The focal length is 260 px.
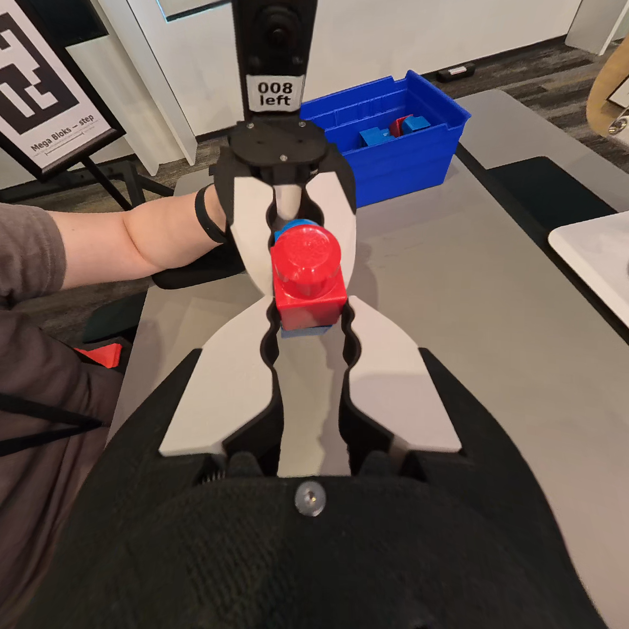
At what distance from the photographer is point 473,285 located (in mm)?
334

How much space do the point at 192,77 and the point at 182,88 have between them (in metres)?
0.122

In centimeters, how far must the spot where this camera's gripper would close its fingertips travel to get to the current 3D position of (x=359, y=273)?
24.8

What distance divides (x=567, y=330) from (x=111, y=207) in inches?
109.95

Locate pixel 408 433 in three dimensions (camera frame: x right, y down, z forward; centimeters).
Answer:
(2.3, 3.0, 6.6)

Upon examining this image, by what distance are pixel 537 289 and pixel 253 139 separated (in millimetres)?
349

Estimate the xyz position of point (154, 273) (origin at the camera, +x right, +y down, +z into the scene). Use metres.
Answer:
(-0.257, -0.066, 0.423)

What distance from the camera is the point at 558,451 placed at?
23.1 centimetres

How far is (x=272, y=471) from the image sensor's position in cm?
26.3

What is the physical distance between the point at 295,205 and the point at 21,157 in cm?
82.6

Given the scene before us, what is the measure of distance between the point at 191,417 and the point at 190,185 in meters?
0.676

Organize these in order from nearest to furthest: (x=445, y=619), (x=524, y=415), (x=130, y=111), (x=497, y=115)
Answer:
(x=445, y=619), (x=524, y=415), (x=497, y=115), (x=130, y=111)

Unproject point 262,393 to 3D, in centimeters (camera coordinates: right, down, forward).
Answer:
(-1.5, 2.3, 7.6)

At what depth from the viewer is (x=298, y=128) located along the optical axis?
20.4 centimetres

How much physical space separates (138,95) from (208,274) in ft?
8.187

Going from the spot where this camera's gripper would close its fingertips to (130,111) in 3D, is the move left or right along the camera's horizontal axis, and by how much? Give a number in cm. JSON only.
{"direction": "left", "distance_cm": 142.1}

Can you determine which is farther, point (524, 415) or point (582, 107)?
point (582, 107)

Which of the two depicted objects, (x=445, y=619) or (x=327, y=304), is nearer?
(x=445, y=619)

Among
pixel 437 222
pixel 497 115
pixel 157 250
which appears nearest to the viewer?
pixel 157 250

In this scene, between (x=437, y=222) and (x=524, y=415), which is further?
(x=437, y=222)

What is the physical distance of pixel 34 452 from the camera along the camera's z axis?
0.936ft

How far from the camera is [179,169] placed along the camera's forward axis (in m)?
2.280

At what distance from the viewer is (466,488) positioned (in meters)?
0.055

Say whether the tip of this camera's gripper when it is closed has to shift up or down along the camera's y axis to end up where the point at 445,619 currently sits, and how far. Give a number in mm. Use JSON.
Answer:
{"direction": "down", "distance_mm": 50}

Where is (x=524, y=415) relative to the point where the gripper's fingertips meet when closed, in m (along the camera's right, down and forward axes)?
(0.200, 0.103, 0.104)

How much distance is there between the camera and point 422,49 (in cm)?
219.1

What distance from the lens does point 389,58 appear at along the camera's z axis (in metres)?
2.205
